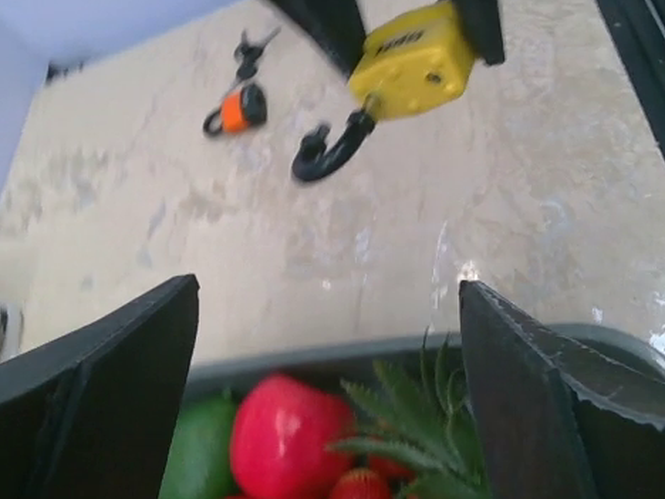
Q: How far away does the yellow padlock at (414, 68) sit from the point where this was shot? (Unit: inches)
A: 7.9 inches
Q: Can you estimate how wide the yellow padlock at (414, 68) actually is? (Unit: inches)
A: 1.8 inches
